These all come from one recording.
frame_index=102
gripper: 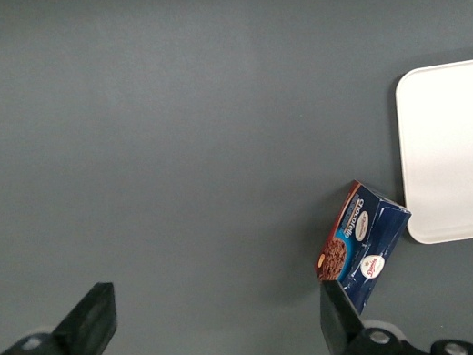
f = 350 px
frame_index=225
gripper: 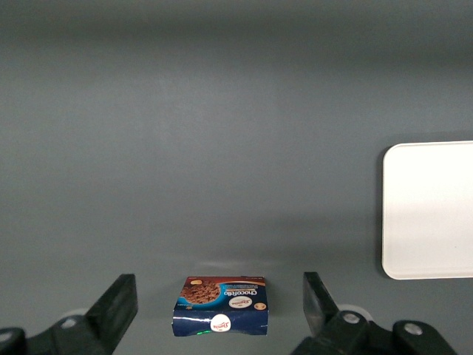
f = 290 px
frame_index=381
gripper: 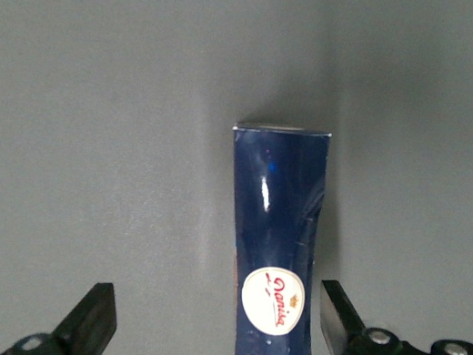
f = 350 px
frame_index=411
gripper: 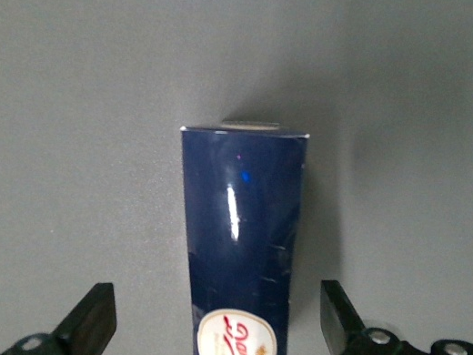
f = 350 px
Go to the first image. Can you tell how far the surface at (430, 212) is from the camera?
approximately 546 mm

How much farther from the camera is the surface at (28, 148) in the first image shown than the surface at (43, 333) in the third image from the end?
440 mm

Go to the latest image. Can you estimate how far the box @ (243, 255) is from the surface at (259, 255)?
approximately 6 mm

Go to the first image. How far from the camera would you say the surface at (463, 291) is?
approximately 576 mm

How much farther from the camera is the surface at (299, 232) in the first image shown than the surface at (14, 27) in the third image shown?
329 mm

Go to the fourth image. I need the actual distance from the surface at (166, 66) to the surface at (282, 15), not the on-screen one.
approximately 71 mm

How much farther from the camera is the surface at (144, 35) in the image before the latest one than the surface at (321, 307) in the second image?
123 mm

